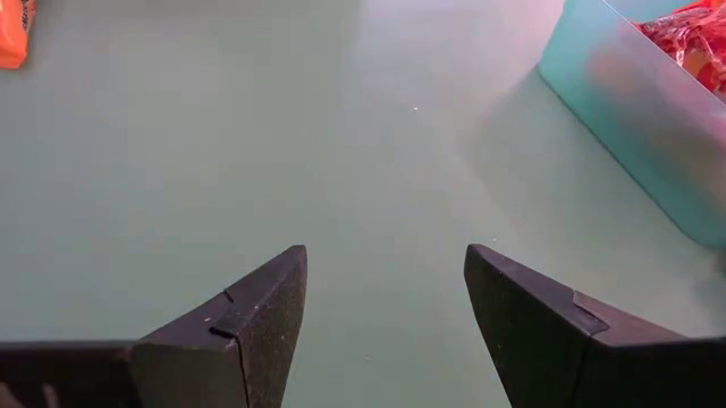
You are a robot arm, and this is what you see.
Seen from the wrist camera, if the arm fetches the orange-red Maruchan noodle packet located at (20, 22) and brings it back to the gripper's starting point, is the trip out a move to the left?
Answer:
yes
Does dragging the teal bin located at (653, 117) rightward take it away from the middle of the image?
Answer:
yes
